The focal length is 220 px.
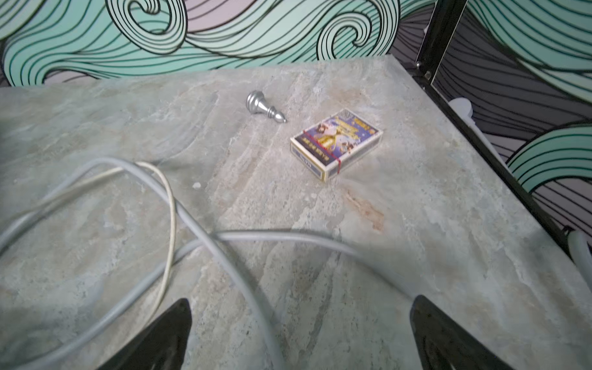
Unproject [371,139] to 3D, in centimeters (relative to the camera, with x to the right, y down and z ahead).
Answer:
(8.5, -4.8, 24.7)

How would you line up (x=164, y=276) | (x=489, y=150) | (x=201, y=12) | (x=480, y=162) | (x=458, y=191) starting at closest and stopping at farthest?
(x=164, y=276) → (x=458, y=191) → (x=480, y=162) → (x=489, y=150) → (x=201, y=12)

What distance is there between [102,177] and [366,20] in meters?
0.441

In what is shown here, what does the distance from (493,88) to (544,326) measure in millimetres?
269

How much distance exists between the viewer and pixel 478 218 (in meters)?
0.203

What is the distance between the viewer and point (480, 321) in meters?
0.154

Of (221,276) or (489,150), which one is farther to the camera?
(489,150)

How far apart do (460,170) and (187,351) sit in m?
0.295

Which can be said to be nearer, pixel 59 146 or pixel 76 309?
pixel 76 309

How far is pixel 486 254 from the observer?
0.595ft

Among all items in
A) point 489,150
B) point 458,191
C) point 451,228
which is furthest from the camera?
point 489,150

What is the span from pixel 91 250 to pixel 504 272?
0.340 m

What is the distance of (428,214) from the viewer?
0.205m

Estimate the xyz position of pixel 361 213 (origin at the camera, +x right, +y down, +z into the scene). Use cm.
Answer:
(6.2, 2.5, 20.5)

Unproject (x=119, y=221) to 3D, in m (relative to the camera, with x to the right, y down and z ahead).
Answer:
(-0.163, 0.032, 0.202)

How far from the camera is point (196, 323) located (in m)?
0.154

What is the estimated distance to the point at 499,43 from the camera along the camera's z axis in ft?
0.928

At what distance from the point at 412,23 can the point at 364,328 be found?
0.457 metres

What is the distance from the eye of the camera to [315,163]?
0.224 m

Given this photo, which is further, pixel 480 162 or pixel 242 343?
pixel 480 162

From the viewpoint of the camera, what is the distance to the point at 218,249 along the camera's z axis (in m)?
0.172

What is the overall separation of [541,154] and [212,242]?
0.353 m

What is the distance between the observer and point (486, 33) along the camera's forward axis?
0.982 ft
